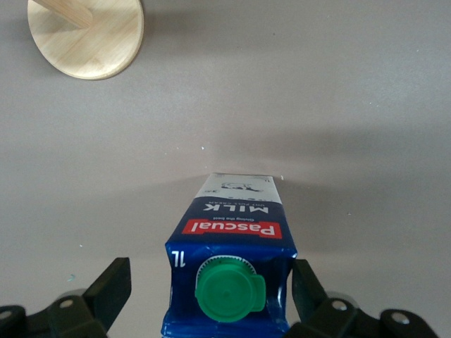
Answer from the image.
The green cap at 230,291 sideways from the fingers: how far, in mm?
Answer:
right by 12 mm
